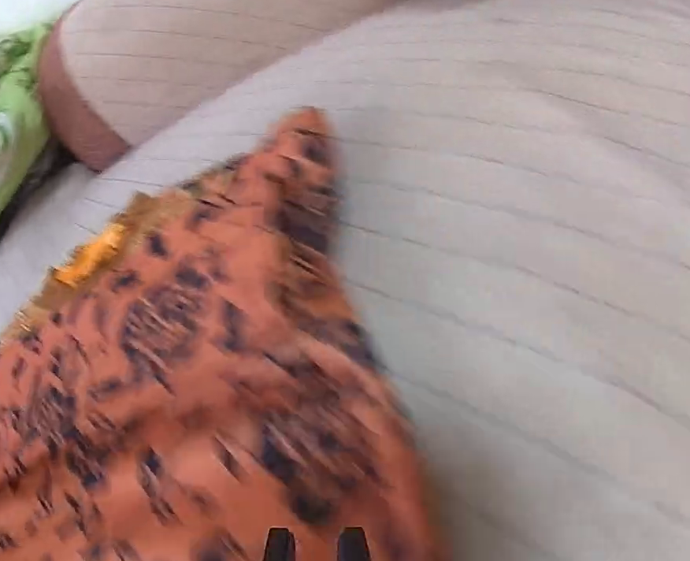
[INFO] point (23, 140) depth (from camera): 0.53 m
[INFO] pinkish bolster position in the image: (222, 22)
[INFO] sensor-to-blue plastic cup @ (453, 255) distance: no blue plastic cup visible
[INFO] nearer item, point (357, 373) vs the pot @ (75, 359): pot not found
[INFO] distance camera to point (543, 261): 0.19 m
